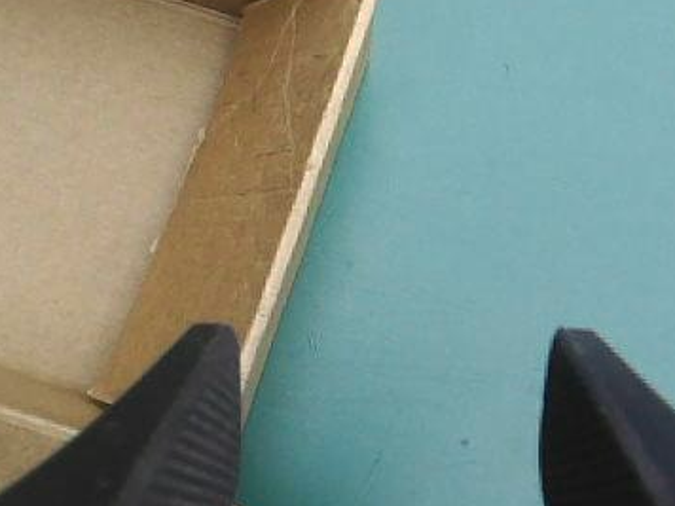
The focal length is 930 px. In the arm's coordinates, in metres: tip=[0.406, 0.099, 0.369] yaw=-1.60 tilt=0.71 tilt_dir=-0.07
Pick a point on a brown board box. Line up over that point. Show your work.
Brown board box: pixel (71, 76)
Going straight down, the gripper lands at: (352, 454)
Error right in the picture ≈ -0.133 m
Error up in the picture ≈ 0.159 m
Picture right, in the arm's axes = (cos(yaw), sin(yaw)) = (cos(-1.60), sin(-1.60)) = (-0.029, -1.000)
Picture up, in the arm's axes = (-sin(yaw), cos(yaw)) = (1.000, -0.029)
Move = error right × picture right + error up × picture up = -0.133 × (-0.029, -1.000) + 0.159 × (1.000, -0.029) = (0.163, 0.128) m
Target = tip + move = (0.406, 0.099) + (0.163, 0.128) = (0.569, 0.227) m
Length of the move = √(0.163² + 0.128²) = 0.207 m
Lined up to begin with (within 0.02 m)? 0.207 ≥ 0.02, so no
